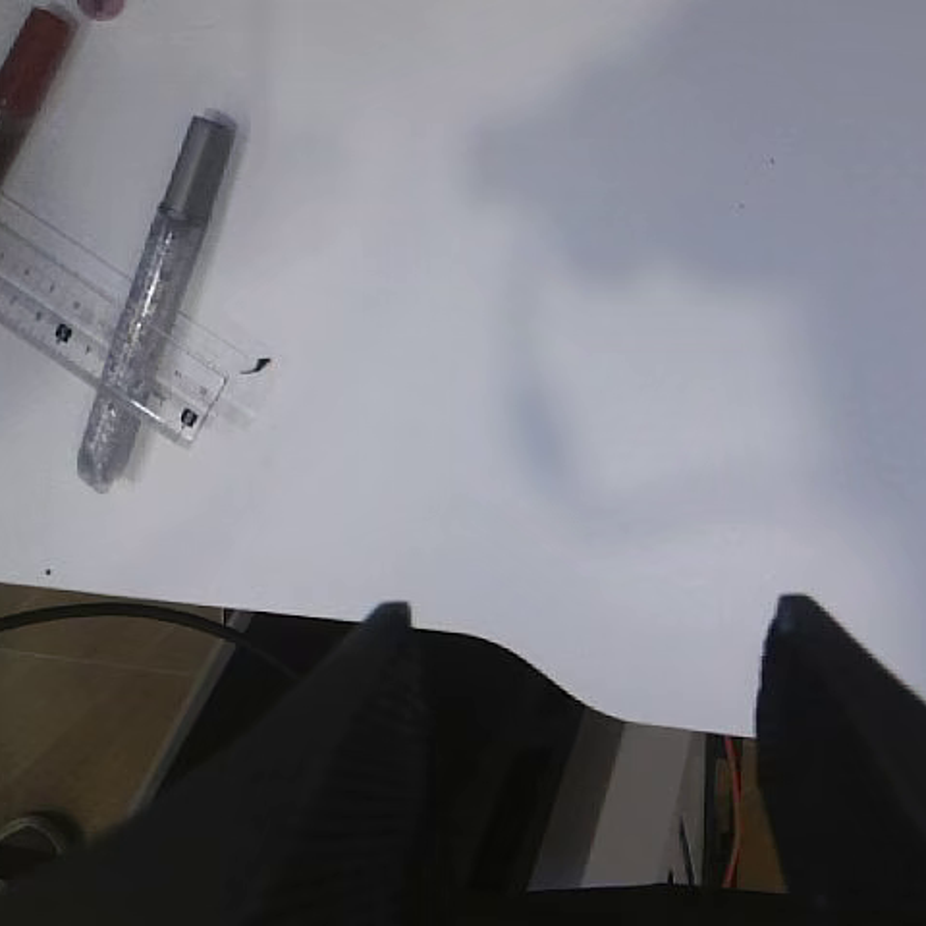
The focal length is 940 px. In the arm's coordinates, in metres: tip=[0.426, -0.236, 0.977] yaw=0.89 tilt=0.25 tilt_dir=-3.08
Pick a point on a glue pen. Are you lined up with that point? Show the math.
Glue pen: at (176, 236)
Where the gripper would land: (675, 367)
Error right in the picture ≈ -0.159 m
Error up in the picture ≈ 0.040 m
Picture right, in the arm's axes = (cos(yaw), sin(yaw)) = (cos(0.89), sin(0.89)) = (0.629, 0.777)
Picture up, in the arm's axes = (-sin(yaw), cos(yaw)) = (-0.777, 0.629)
Move = error right · picture right + error up · picture up = -0.159 · (0.629, 0.777) + 0.040 · (-0.777, 0.629) = (-0.131, -0.098) m
Target = tip + move = (0.426, -0.236) + (-0.131, -0.098) = (0.295, -0.334) m
Length of the move = √((-0.131)² + (-0.098)²) = 0.164 m
Lined up (within 0.02 m)? 0.164 ≥ 0.02, so no
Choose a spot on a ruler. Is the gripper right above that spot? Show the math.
Ruler: at (26, 284)
Where the gripper would land: (675, 367)
Error right in the picture ≈ -0.216 m
Error up in the picture ≈ 0.024 m
Picture right, in the arm's axes = (cos(yaw), sin(yaw)) = (cos(0.89), sin(0.89)) = (0.629, 0.777)
Picture up, in the arm's axes = (-sin(yaw), cos(yaw)) = (-0.777, 0.629)
Move = error right · picture right + error up · picture up = -0.216 · (0.629, 0.777) + 0.024 · (-0.777, 0.629) = (-0.155, -0.153) m
Target = tip + move = (0.426, -0.236) + (-0.155, -0.153) = (0.271, -0.389) m
Length of the move = √((-0.155)² + (-0.153)²) = 0.218 m
Lined up (within 0.02 m)? 0.218 ≥ 0.02, so no
